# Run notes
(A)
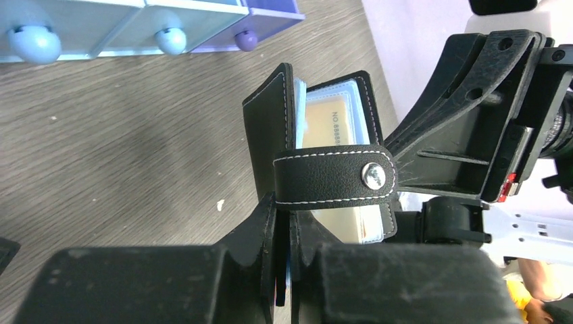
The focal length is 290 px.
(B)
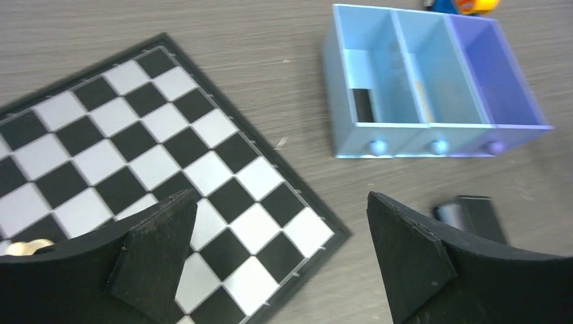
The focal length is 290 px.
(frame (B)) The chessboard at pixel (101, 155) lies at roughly 276 millimeters from the camera.
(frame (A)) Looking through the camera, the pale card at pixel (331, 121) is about 167 millimeters away.
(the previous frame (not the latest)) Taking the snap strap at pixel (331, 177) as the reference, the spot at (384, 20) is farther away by 492 millimeters.
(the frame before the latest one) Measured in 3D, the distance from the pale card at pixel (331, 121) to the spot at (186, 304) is 146 millimeters.
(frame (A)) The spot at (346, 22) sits 510 millimeters from the camera.
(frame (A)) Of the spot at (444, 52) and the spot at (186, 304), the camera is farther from the spot at (444, 52).
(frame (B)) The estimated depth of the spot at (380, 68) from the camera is 375 millimeters.
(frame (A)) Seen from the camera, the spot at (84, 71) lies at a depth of 184 millimeters.
